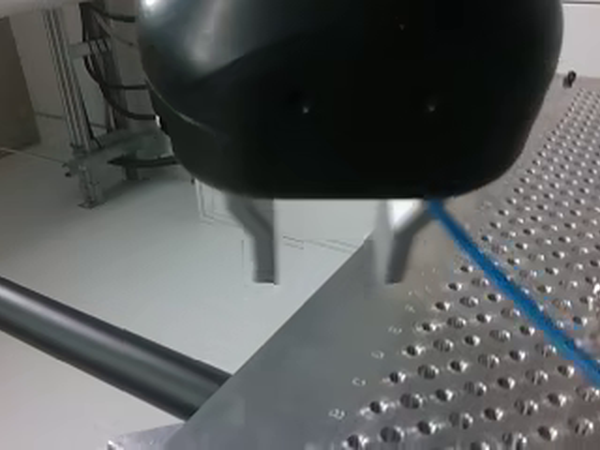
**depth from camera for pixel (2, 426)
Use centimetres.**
111.1 cm

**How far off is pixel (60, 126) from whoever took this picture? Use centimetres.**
243.7 cm

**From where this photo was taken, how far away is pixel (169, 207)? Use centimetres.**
192.1 cm

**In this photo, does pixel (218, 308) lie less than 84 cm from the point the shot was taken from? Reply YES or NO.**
NO

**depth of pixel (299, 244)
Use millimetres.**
1657 mm

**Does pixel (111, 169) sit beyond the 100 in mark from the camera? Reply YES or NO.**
NO

